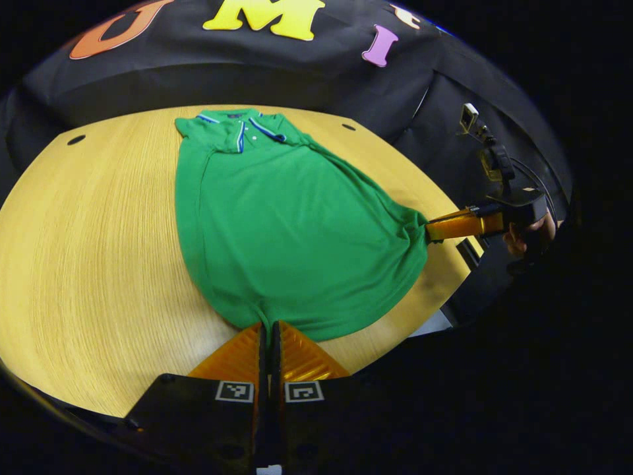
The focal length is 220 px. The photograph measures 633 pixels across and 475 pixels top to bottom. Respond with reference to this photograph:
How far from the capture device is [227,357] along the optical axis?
0.088 meters

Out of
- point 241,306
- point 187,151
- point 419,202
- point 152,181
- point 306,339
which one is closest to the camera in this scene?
point 306,339

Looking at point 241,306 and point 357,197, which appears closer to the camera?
point 241,306

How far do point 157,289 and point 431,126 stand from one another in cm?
107.5

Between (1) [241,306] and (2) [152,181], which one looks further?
(2) [152,181]

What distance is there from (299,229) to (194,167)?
0.177 metres

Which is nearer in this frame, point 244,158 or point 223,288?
point 223,288

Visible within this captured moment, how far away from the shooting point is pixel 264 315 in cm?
15.9

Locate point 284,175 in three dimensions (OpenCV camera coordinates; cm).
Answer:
(-4.4, -10.2, 29.1)

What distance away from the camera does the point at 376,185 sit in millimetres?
352

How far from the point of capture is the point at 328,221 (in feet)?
0.855

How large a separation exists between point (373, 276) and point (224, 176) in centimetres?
23.3

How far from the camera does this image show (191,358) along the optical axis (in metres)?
0.115

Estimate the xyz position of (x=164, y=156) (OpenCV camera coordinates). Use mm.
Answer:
(-227, -149, 241)

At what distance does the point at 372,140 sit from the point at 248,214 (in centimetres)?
58.4

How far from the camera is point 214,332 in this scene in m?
0.137

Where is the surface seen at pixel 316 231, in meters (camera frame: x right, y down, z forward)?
(0.001, -0.007, 0.243)

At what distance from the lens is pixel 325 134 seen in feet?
1.608

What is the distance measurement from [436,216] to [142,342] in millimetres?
530

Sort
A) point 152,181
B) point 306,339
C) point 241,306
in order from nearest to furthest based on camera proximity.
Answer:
point 306,339 < point 241,306 < point 152,181

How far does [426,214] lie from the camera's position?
393mm

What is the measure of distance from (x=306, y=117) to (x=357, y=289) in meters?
0.603

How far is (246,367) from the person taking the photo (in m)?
0.081
